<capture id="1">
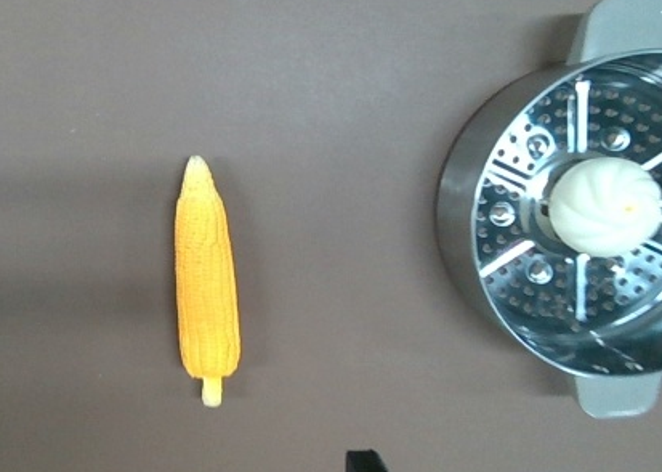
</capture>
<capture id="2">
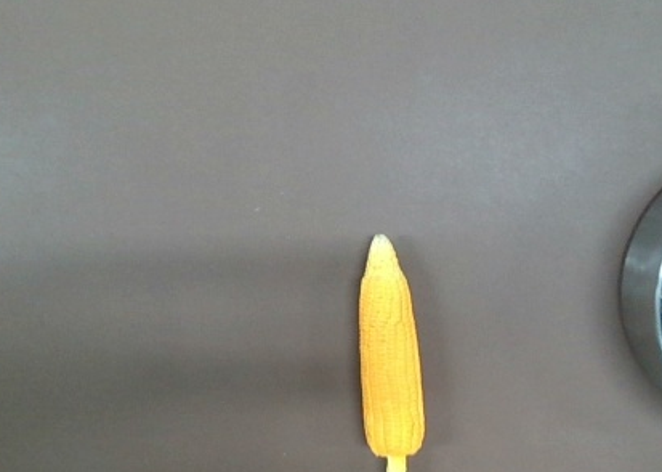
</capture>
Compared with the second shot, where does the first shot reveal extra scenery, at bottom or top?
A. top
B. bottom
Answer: B. bottom
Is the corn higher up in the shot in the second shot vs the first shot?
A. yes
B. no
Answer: B. no
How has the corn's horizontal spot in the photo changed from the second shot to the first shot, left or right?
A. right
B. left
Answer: B. left
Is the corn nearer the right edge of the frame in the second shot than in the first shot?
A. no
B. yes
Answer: B. yes
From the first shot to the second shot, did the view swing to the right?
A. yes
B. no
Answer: B. no
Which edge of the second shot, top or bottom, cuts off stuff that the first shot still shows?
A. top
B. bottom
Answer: B. bottom
